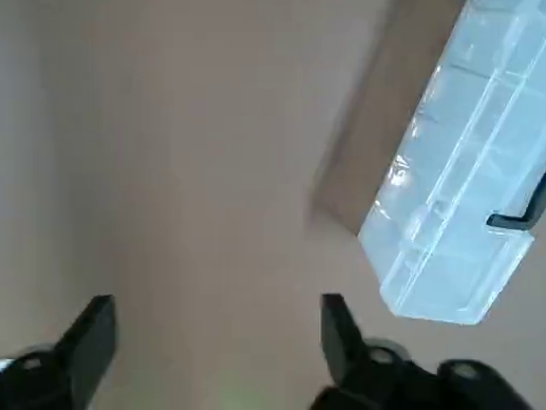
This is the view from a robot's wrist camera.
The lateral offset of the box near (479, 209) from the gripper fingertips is 0.24 m to the right.
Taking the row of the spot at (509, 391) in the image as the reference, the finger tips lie above it.
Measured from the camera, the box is 0.40 m away.
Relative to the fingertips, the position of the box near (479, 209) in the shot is higher.
